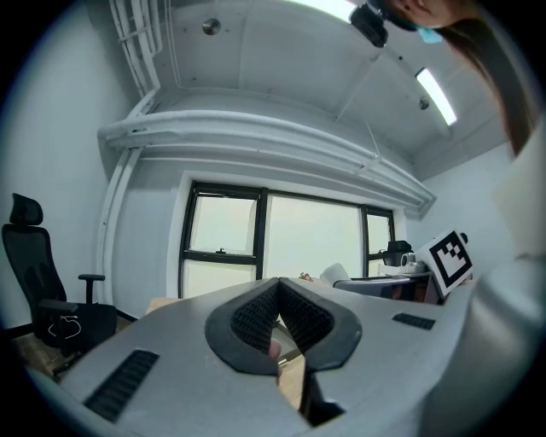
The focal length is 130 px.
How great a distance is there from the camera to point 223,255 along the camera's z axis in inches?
53.78

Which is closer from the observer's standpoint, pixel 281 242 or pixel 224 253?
pixel 224 253

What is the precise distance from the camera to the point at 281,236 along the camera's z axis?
158.0 centimetres

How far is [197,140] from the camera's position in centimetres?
99.5

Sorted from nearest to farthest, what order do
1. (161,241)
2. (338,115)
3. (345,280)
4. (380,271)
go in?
(345,280), (161,241), (380,271), (338,115)

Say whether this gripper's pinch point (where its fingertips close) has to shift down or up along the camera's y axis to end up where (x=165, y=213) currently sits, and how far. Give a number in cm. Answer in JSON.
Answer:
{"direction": "up", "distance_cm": 9.1}

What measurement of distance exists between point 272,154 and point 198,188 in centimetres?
98.5

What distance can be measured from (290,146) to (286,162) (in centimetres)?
30.1

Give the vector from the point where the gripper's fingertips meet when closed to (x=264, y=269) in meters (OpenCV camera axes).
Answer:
(-0.130, 0.559, 1.346)

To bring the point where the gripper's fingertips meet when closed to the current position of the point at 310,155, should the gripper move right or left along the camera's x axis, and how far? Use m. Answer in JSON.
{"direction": "right", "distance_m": 0.365}

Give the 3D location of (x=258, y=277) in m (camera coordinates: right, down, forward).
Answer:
(-0.174, 0.679, 1.364)

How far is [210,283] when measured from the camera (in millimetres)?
1305

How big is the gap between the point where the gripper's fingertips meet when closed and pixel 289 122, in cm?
114.8

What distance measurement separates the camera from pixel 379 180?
1480 mm

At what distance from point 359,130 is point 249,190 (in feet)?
7.452

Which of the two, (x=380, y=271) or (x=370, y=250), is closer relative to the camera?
(x=380, y=271)

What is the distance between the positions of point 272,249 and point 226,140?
4.169 feet

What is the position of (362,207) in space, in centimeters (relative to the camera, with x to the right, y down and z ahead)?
(145.1, -16.2, 188.8)

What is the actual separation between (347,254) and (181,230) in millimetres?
2226

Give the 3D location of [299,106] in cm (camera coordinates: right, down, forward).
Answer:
(38.1, -172.9, 161.1)

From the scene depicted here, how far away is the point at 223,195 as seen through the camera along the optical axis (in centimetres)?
149.7

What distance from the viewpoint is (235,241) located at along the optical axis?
146.0 centimetres

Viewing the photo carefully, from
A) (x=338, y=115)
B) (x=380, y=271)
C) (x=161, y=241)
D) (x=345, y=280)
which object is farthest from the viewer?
(x=338, y=115)

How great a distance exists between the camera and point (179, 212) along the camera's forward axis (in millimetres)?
1193

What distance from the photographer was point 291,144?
1107 mm

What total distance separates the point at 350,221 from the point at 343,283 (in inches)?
79.55

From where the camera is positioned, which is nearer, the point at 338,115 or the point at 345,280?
the point at 345,280
